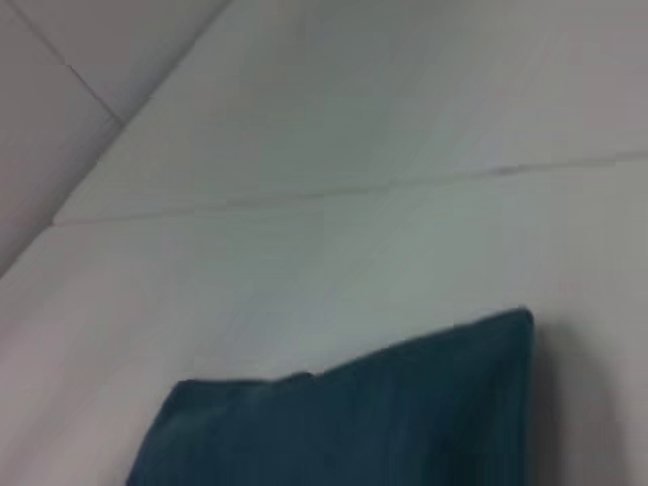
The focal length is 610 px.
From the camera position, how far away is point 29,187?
92.1 cm

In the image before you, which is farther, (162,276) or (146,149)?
(146,149)

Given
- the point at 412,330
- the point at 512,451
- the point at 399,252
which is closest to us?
the point at 512,451

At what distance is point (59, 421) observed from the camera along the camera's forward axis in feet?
1.75

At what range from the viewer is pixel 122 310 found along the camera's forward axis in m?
0.60

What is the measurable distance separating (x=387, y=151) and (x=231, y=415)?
0.918 ft

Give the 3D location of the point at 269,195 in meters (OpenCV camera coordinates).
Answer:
(-0.058, -0.049, 0.596)

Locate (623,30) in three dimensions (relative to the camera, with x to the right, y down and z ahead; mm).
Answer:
(225, -165, 476)

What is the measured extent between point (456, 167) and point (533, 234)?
0.11 metres

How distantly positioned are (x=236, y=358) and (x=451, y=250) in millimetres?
178

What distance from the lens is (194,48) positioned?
1.10m

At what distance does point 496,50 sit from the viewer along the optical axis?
0.56 metres

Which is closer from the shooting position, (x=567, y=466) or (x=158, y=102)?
(x=567, y=466)

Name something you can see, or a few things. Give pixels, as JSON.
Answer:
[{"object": "shirt", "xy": [354, 415]}]

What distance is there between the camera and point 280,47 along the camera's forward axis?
863 mm

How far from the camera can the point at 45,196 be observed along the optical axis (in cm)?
93.7

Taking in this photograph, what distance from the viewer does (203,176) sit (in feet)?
2.34

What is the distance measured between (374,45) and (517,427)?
51.9 cm
